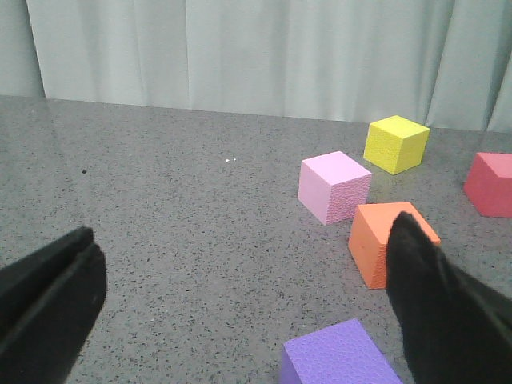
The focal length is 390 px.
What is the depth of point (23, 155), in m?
0.591
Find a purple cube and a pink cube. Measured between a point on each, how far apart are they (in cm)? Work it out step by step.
Purple cube: pixel (340, 354), depth ≈ 26.4 cm
Pink cube: pixel (333, 182), depth ≈ 44.5 cm
Difference across the image ≈ 11.5 cm
Depth difference = 44.5 - 26.4 = 18.1 cm
Straight-line distance = sqrt(difference across the image^2 + depth difference^2) = sqrt(11.5^2 + 18.1^2) = 21.4 cm
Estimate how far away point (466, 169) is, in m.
0.599
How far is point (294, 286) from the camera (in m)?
0.390
